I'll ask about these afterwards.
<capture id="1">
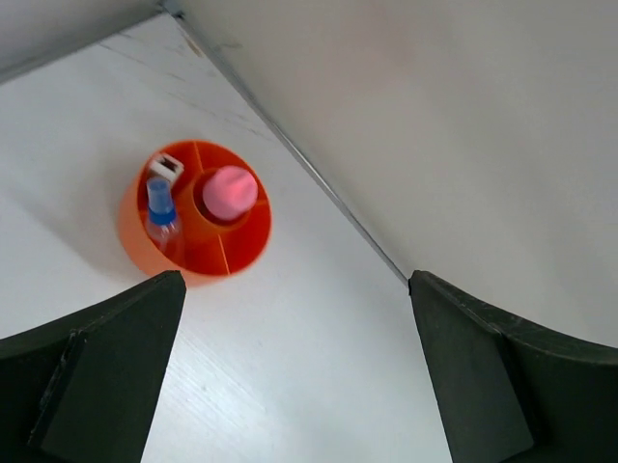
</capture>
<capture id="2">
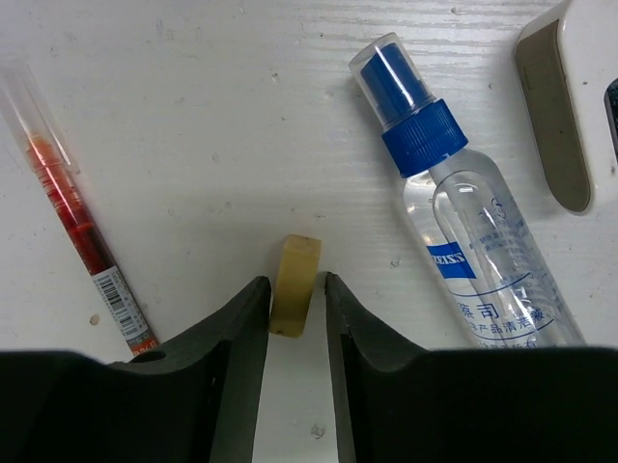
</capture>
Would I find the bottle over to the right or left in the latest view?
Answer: Right.
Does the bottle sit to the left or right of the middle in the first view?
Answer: Left.
